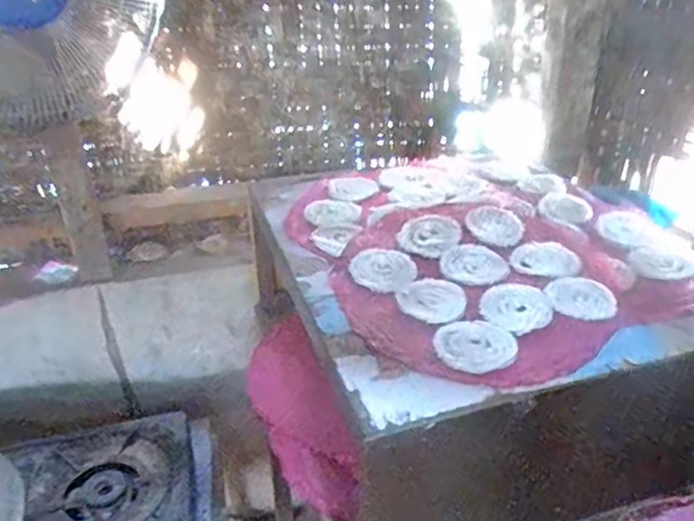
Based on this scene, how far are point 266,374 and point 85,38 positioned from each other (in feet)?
2.094

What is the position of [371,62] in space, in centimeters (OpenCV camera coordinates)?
(5.2, -40.9, 127.1)

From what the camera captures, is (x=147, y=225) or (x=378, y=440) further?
(x=147, y=225)

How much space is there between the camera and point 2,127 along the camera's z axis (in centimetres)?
102.3

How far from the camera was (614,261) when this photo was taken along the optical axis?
2.610 feet

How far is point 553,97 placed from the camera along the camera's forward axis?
50.90 inches

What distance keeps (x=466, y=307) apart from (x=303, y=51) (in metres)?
0.741

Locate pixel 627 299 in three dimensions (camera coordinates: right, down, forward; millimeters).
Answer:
(334, 47, 723)

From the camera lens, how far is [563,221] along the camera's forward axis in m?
0.894

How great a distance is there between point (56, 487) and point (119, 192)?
55.8cm

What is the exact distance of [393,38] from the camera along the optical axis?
4.088 ft

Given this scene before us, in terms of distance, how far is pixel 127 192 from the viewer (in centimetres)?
125.4

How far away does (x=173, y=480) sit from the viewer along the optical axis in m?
1.053

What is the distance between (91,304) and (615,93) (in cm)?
113.9

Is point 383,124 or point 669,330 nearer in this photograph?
point 669,330

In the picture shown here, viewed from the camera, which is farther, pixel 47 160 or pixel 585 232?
pixel 47 160

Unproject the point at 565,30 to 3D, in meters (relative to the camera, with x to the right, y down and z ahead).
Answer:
(0.436, -0.458, 1.213)

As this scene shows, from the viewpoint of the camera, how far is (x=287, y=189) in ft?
3.333

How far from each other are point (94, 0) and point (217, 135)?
0.339 metres

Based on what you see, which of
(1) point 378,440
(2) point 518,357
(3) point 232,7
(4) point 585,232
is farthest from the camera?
(3) point 232,7

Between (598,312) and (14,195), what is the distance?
3.599 ft

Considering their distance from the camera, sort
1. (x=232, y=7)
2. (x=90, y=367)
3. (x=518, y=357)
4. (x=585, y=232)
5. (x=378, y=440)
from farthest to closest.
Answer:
(x=90, y=367)
(x=232, y=7)
(x=585, y=232)
(x=518, y=357)
(x=378, y=440)

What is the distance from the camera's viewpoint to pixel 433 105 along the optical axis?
1.330 metres
